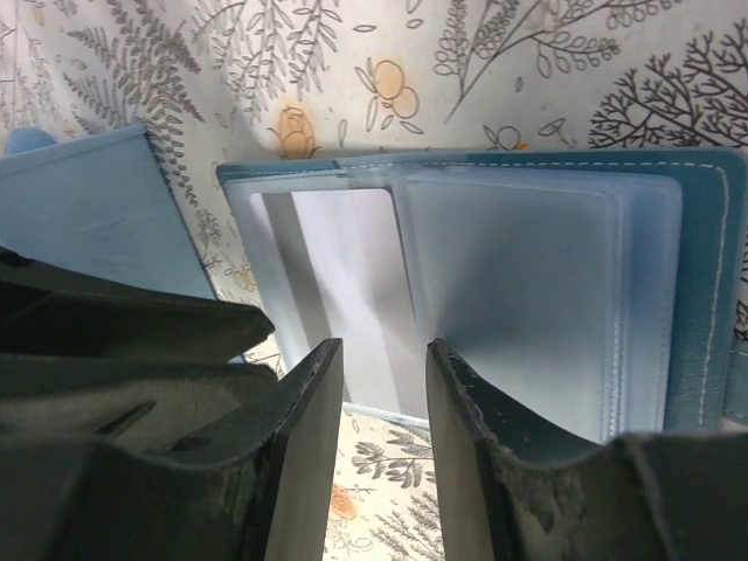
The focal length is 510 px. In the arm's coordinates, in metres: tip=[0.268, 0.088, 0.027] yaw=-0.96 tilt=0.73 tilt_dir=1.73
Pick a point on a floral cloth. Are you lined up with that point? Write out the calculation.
Floral cloth: pixel (255, 78)
Spot straight below the gripper: (415, 322)
Offset right in the image: about -0.069 m
Offset up in the image: about 0.064 m
Image right, in the arm's axes = (cos(yaw), sin(yaw)) = (cos(-0.96), sin(-0.96)) = (0.574, -0.819)
Image up, in the arm's axes = (-sin(yaw), cos(yaw)) = (0.819, 0.574)
Move = offset right * image right + offset up * image up = -0.069 * (0.574, -0.819) + 0.064 * (0.819, 0.574) = (0.013, 0.093) m
Target = tip + move = (0.268, 0.088) + (0.013, 0.093) = (0.281, 0.181) m
Distance to move = sqrt(0.013^2 + 0.093^2) = 0.094 m
Lined up (within 0.02 m)? 0.094 >= 0.02, so no
